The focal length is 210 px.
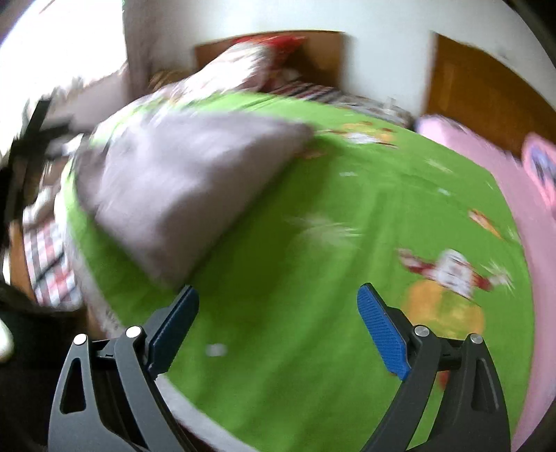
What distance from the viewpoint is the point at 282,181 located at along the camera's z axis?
0.238 metres

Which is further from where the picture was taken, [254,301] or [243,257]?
[243,257]

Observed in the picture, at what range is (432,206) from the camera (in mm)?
215

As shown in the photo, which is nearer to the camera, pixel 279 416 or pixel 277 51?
pixel 279 416

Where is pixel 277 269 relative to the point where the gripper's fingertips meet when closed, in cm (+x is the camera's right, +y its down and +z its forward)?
(-0.2, -0.6, 3.6)

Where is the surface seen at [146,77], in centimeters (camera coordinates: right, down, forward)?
(-135.1, -155.8, 144.5)

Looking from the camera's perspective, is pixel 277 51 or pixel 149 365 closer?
pixel 149 365

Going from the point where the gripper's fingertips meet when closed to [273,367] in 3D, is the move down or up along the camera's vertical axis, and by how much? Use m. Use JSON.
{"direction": "down", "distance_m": 0.050}

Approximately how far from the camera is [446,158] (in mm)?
310

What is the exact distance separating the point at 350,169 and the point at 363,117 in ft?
0.825

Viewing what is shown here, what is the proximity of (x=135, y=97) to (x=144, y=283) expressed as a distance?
234.2 cm

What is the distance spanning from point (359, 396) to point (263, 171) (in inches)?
8.10

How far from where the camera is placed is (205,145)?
211 millimetres

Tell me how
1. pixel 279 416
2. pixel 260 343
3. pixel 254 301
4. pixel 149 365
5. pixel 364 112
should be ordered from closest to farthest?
pixel 149 365 → pixel 279 416 → pixel 260 343 → pixel 254 301 → pixel 364 112

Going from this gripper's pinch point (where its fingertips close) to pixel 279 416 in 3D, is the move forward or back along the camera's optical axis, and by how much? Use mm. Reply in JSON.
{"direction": "back", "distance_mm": 34}

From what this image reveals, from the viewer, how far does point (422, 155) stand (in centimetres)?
30.3

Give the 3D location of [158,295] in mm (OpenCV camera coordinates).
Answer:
(-98, 52, 149)

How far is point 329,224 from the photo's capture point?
0.640 ft

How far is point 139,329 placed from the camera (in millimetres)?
66

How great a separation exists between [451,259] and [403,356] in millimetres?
169

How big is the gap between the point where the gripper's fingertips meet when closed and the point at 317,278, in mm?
41

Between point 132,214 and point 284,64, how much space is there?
5.045 feet

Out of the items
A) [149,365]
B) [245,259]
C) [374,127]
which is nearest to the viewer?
[149,365]

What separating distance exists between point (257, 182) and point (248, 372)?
161mm

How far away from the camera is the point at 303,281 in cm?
15.9

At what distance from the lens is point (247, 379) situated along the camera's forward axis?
0.111 metres

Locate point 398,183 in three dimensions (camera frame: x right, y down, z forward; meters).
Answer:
(0.153, -0.061, 0.241)
